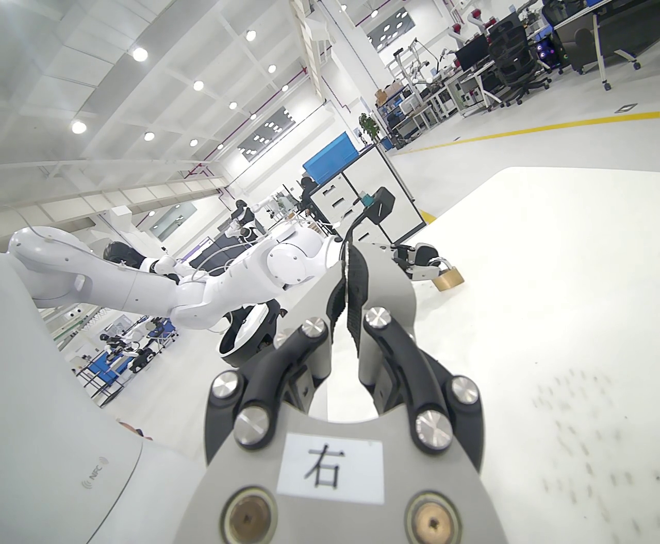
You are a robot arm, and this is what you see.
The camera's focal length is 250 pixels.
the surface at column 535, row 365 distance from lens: 236 mm
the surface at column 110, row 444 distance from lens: 292 mm
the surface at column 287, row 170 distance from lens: 5908 mm
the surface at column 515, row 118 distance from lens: 3045 mm
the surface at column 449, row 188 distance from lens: 2696 mm
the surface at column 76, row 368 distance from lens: 3522 mm
